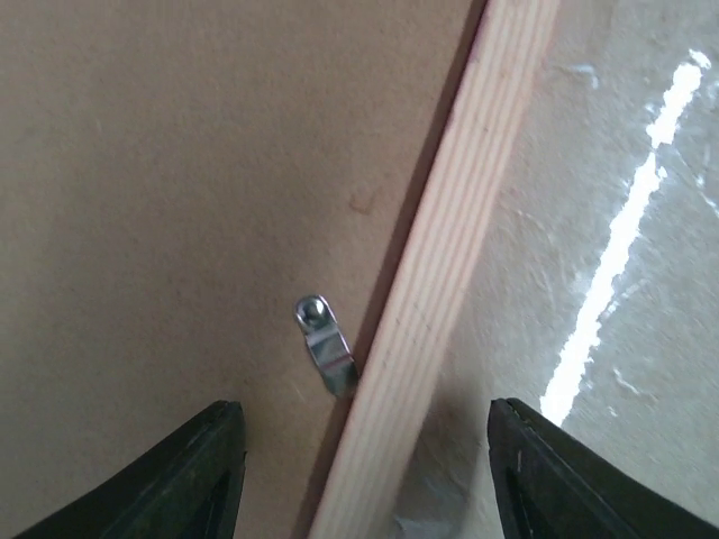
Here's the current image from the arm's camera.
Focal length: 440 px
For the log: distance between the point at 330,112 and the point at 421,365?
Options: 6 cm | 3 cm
6 cm

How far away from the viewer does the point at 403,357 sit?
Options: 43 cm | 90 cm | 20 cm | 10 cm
10 cm

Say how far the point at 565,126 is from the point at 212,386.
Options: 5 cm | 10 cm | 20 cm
10 cm

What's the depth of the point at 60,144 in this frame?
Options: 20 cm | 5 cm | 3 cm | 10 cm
10 cm

